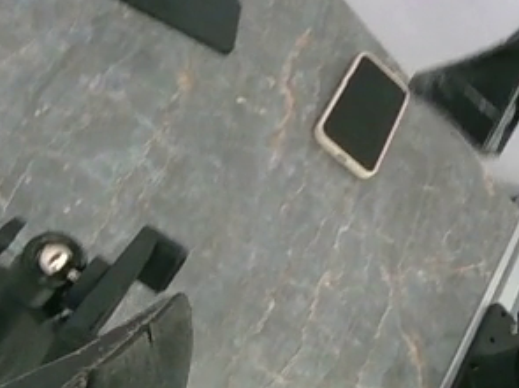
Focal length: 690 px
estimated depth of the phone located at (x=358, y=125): 71.1 cm
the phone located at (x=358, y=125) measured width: 7.6 cm
